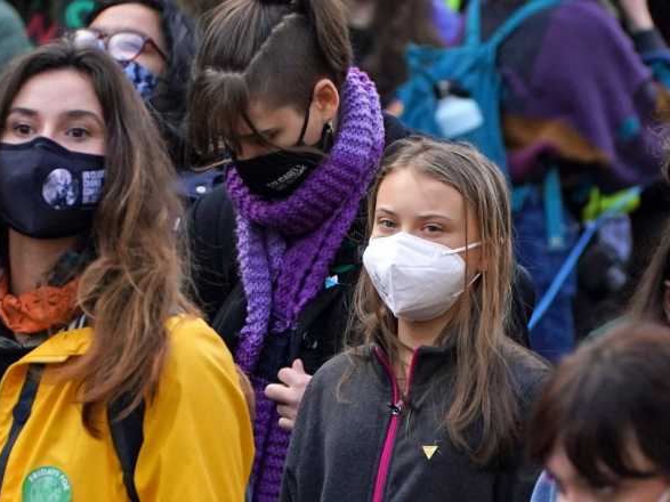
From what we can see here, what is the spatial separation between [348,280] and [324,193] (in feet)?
0.90

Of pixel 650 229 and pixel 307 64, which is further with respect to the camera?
pixel 650 229

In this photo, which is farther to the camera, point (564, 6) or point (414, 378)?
point (564, 6)

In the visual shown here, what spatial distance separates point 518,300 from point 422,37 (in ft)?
16.8

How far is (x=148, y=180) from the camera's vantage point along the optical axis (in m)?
7.70

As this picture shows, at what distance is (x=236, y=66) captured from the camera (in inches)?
373

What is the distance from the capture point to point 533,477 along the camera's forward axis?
25.3 ft

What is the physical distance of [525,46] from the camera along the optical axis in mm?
13854

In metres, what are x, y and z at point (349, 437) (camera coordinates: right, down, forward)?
(0.04, 0.45, 8.00)

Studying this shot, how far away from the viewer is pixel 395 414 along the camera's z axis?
798 centimetres

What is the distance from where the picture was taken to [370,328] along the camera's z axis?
8.41 m

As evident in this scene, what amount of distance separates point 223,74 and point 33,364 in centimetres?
229

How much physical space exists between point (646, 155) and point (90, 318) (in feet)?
23.2

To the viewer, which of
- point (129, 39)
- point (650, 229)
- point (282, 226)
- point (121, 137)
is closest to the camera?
point (121, 137)

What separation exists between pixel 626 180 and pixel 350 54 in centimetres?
446

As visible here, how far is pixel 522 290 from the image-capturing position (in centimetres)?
928

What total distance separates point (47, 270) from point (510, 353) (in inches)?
46.5

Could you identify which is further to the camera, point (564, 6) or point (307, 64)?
point (564, 6)

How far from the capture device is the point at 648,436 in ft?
17.8

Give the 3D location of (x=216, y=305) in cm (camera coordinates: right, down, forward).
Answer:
(-35, 16, 987)

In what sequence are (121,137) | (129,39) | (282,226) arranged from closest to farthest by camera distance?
(121,137)
(282,226)
(129,39)

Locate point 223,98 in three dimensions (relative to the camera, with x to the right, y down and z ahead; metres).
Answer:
(-0.31, -0.43, 9.36)

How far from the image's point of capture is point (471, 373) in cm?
790
